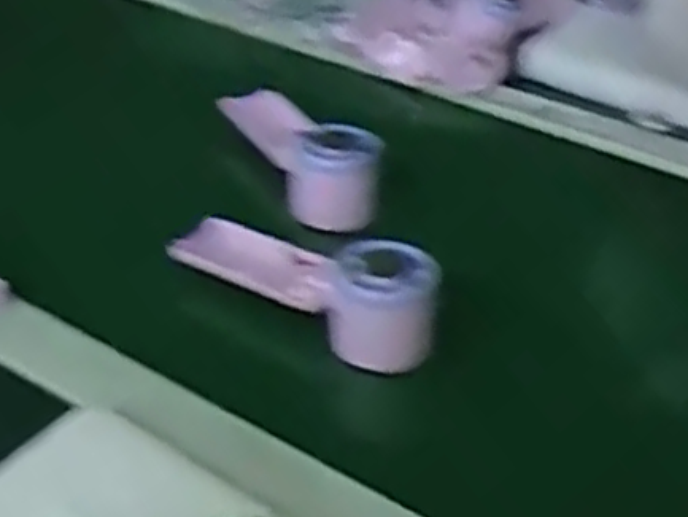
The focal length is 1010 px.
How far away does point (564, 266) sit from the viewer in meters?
0.692

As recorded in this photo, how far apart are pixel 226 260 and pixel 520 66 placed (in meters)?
0.372

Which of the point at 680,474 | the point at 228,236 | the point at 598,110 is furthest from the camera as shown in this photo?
the point at 598,110

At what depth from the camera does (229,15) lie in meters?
0.982

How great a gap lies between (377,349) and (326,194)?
14.7 centimetres

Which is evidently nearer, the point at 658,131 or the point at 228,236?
the point at 228,236

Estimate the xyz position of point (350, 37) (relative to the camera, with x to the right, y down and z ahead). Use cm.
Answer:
(0.6, -19.6, 89.2)

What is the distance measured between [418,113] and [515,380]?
0.844ft

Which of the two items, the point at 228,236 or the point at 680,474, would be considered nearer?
the point at 228,236

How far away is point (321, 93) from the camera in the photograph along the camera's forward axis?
2.873ft

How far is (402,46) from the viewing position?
0.853 meters

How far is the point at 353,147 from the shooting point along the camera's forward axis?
66.6 cm

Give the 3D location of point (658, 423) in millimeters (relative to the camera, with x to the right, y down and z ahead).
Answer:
(236, 124, 763)

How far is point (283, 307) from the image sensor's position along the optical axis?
1.945 ft

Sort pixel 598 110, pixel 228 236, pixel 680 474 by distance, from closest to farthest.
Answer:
pixel 228 236, pixel 680 474, pixel 598 110

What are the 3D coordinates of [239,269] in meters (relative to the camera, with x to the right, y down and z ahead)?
(-0.064, 0.007, 0.620)

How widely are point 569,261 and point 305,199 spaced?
0.612 ft

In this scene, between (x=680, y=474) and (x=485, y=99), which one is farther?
(x=485, y=99)

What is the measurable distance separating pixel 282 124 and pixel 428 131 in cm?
13.2

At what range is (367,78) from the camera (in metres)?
0.876

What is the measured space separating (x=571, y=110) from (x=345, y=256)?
0.338m

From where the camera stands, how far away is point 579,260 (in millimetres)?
698

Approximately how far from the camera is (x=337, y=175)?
663 millimetres
